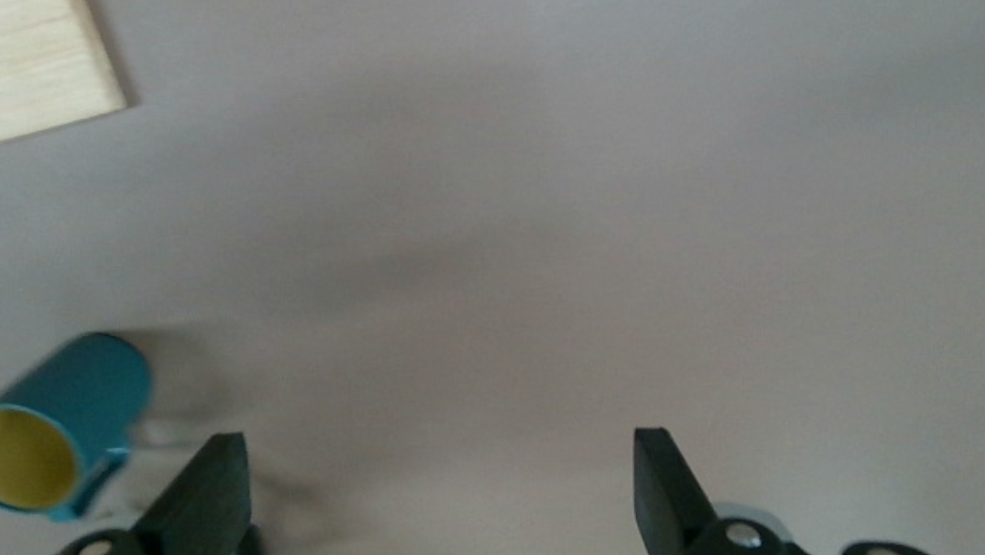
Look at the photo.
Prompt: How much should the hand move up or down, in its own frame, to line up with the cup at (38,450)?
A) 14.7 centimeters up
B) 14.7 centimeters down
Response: B

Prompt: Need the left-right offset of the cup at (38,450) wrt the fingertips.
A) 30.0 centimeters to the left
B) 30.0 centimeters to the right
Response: A

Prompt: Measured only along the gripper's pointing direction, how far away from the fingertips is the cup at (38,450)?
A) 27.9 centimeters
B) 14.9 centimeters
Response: A

